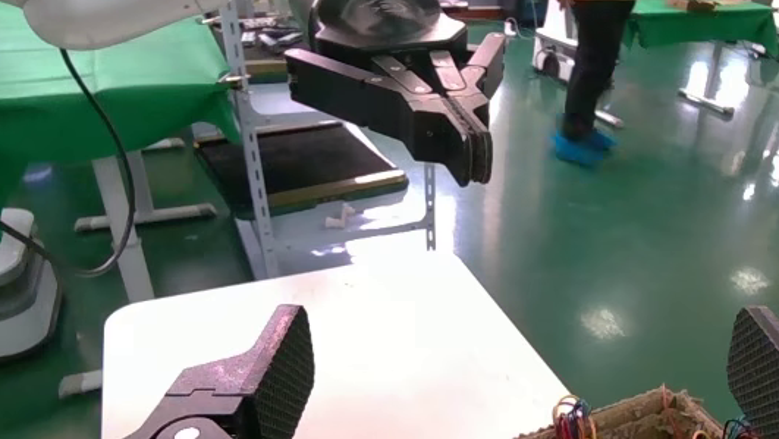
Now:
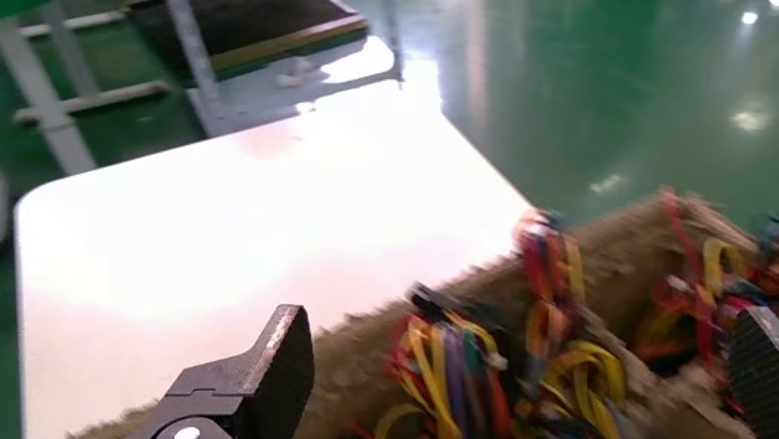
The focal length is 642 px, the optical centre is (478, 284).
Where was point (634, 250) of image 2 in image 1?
[637, 429]
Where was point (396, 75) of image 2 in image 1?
[428, 226]
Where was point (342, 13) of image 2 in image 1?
[386, 167]
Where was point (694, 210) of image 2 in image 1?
[681, 402]
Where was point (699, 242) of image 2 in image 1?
[684, 428]
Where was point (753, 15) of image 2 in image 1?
[752, 190]
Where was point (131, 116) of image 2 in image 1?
[179, 233]
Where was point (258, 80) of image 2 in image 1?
[306, 218]
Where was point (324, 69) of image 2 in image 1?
[365, 215]
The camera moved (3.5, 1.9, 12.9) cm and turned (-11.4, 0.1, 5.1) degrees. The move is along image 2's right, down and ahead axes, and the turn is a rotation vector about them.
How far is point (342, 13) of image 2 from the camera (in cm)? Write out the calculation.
Match in image 1: (386, 167)
Lens distortion: small
Without the rotation = (386, 167) rotated by (11.4, -0.1, -5.1) degrees = (363, 38)
Shift in y = 38 - 13 = 25 px
Pixels from centre = 38 - 284 = -246 px
Depth = (focal length · move down - pixels from centre · move ahead) / shift = (642 · 1.9 - (-246) · 12.9) / 25 = (1219.8 - (-3173.4)) / 25 = 4393.2 / 25 = 175.7 cm
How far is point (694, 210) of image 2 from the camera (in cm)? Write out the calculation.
Match in image 1: (681, 402)
Lens distortion: small
Without the rotation = (681, 402) rotated by (11.4, -0.1, -5.1) degrees = (681, 255)
Shift in y = 255 - 210 = 45 px
Pixels from centre = 255 - 284 = -29 px
Depth = (focal length · move down - pixels from centre · move ahead) / shift = (642 · 1.9 - (-29) · 12.9) / 45 = (1219.8 - (-374.1)) / 45 = 1593.9 / 45 = 35.4 cm
